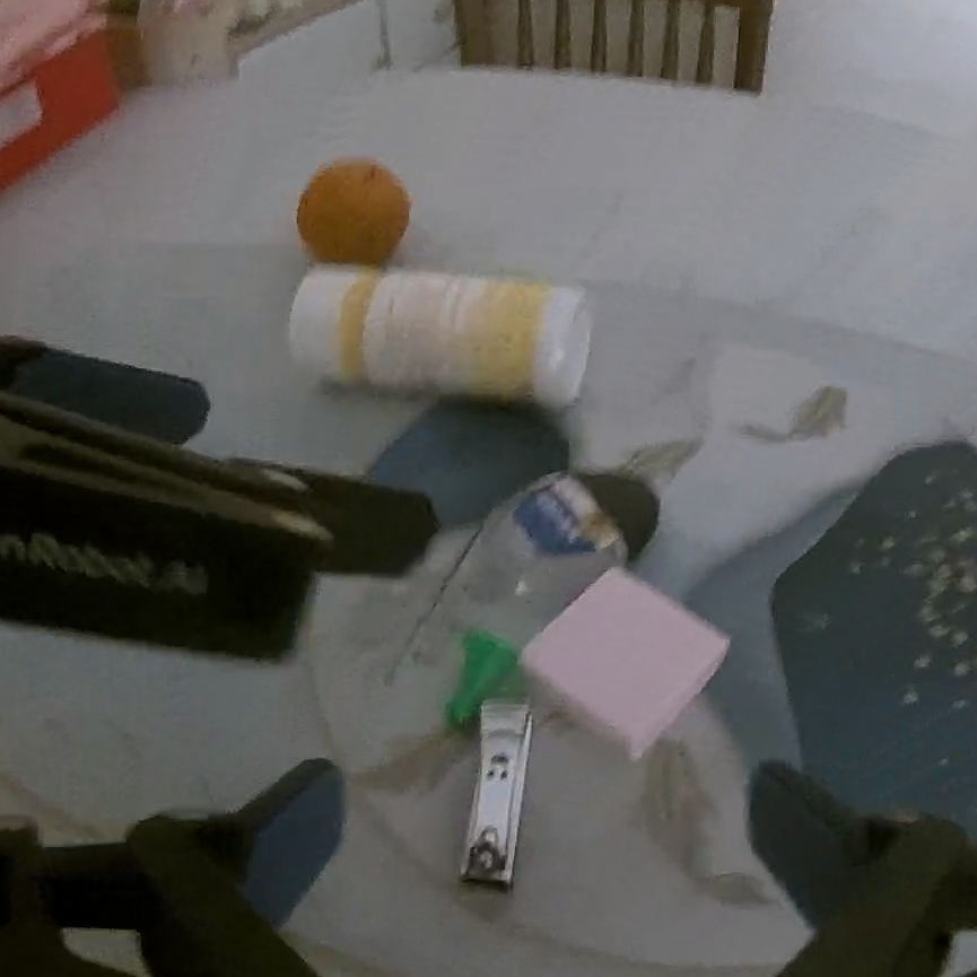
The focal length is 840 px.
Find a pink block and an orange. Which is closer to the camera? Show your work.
Pink block: pixel (627, 662), depth ≈ 22.2 cm
Orange: pixel (352, 212), depth ≈ 34.9 cm
Compare the depths: 22.2 < 34.9
Answer: pink block
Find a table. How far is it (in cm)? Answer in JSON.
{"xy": [853, 193], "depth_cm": 41.4}
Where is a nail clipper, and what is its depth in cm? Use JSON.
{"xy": [497, 792], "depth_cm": 20.8}
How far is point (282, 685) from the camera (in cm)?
23.4
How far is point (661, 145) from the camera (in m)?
0.459
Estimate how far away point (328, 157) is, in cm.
47.9
